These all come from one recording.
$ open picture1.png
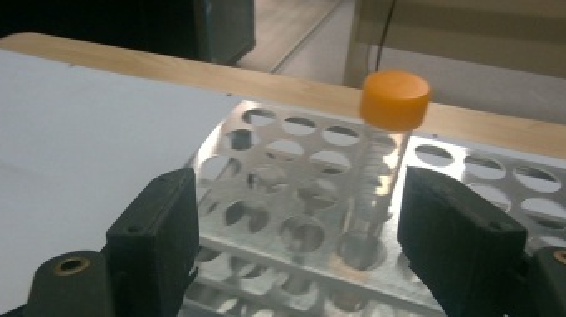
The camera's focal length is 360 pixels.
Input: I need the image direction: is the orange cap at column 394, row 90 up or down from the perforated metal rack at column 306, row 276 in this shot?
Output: Up.
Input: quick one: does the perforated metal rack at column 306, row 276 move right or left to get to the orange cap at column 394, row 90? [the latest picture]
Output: Right.
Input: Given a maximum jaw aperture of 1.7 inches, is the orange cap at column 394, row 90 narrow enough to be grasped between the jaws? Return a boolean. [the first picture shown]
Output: True
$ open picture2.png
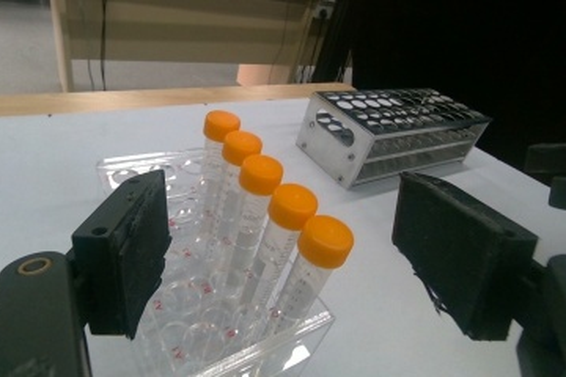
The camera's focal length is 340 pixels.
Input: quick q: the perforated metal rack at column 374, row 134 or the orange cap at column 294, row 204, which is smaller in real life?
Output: The orange cap.
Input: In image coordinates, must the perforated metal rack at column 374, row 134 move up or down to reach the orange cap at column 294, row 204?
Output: Down.
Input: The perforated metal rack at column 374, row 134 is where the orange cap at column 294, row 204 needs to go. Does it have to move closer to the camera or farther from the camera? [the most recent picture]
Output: Farther.
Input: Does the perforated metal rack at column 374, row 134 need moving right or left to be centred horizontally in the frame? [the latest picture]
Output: Left.
